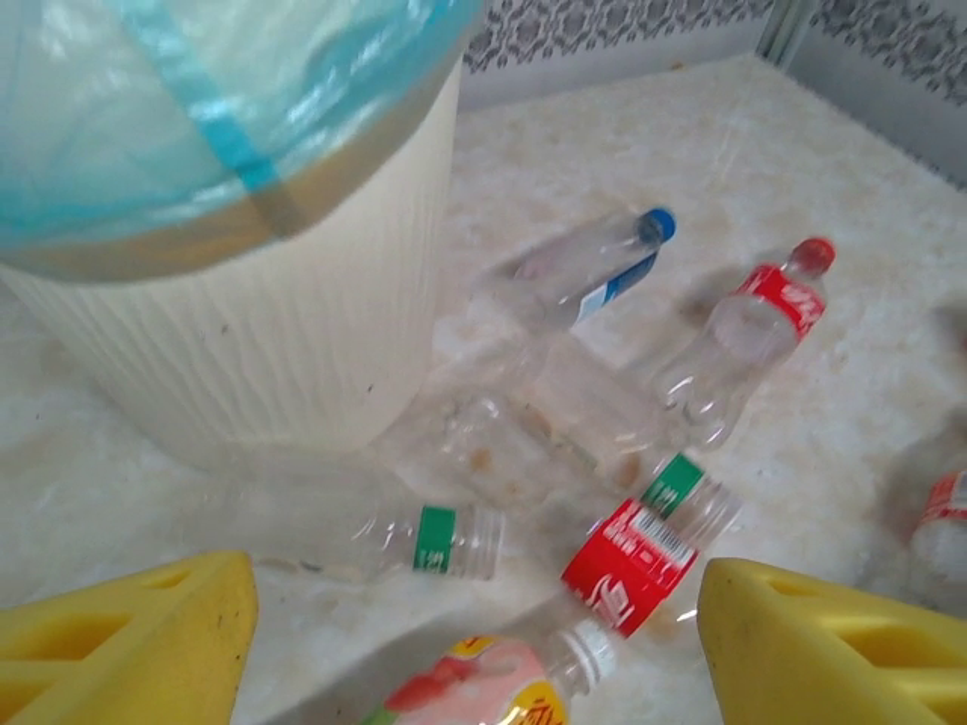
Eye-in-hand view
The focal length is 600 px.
the red-label bottle seen at column 642, row 544 distance from fingertips: 23.4 centimetres
the red-cap bottle seen at column 748, row 325 lateral side relative to the gripper: right
end effector tip to the pink bottle seen at column 491, row 687 distance: 19.6 centimetres
the blue-cap bottle seen at column 582, row 272 horizontal offset from tool tip: right 8.4 centimetres
remaining stroke from the gripper tips to the red-cap bottle seen at column 748, row 325: 31.4 centimetres
